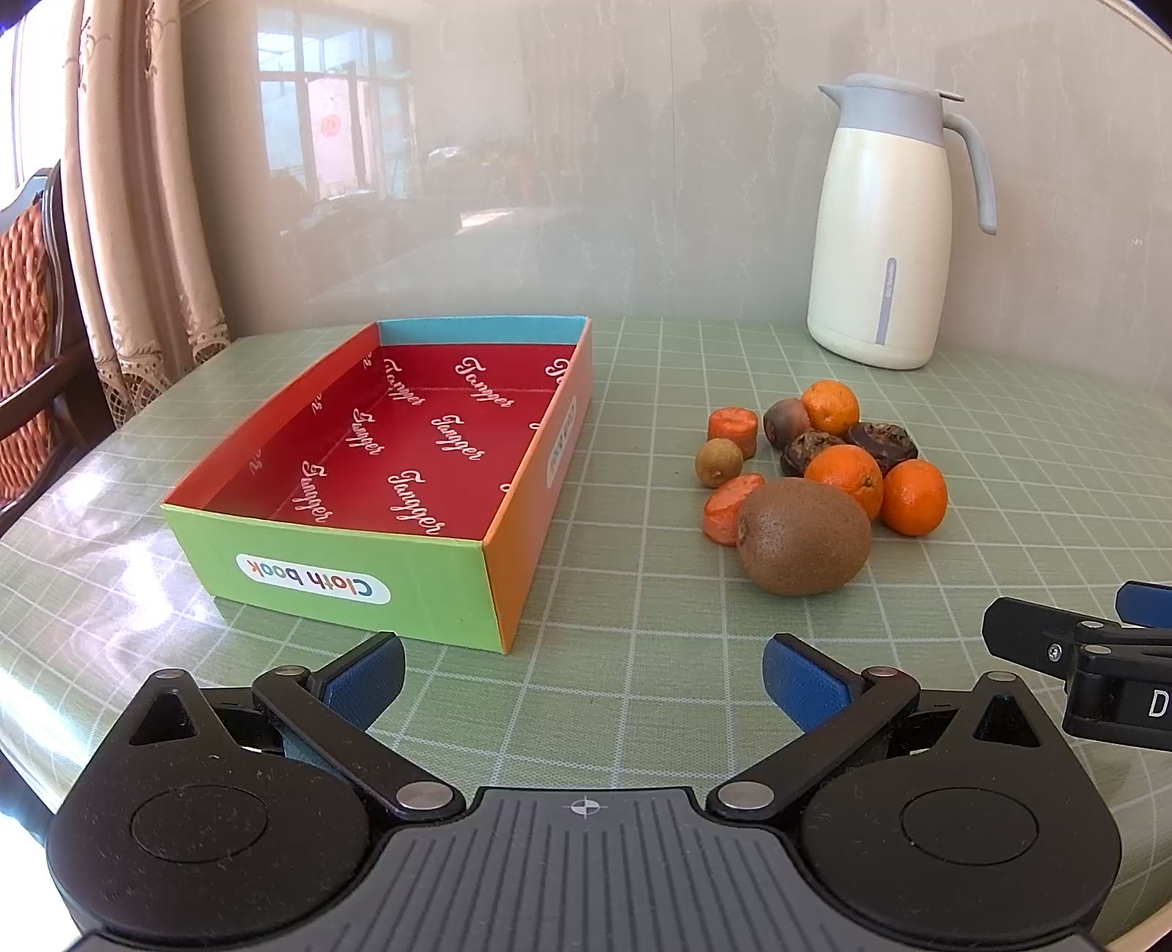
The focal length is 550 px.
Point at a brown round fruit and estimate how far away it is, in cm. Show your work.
Pixel: (718, 460)
Edge pixels: (696, 473), (739, 448)
Size in pixels = sqrt((739 - 696)**2 + (473 - 448)**2) = 50 px
True size ~ 2.7 cm
Depth = focal length * true size / size in pixels = 550 * 2.7 / 50 = 29.7 cm
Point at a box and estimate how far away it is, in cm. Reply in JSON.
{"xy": [388, 493], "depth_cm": 29.7}
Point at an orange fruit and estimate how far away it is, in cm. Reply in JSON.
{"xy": [844, 467], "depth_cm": 24.1}
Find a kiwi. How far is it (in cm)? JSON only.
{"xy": [803, 537], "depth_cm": 20.8}
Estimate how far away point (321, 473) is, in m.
0.32
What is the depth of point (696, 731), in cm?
17.8
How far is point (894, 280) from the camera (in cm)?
37.6
